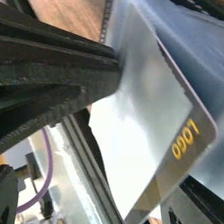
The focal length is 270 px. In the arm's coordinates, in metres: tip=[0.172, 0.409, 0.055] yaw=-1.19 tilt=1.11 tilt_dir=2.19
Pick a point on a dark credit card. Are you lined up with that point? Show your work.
Dark credit card: pixel (184, 139)
Going straight down, the gripper lands at: (135, 160)
Gap right in the image ~ 0.019 m
Gap up in the image ~ 0.031 m
Image right, in the arm's axes = (cos(yaw), sin(yaw)) = (cos(-1.19), sin(-1.19)) = (0.372, -0.928)
Image up, in the arm's axes = (-sin(yaw), cos(yaw)) = (0.928, 0.372)
Move = gap right * image right + gap up * image up = 0.019 * (0.372, -0.928) + 0.031 * (0.928, 0.372) = (0.036, -0.006) m
Goal = tip + move = (0.172, 0.409) + (0.036, -0.006) = (0.208, 0.403) m
Length of the move = sqrt(0.036**2 + (-0.006)**2) = 0.036 m
Lined up (within 0.02 m)? 0.036 >= 0.02, so no
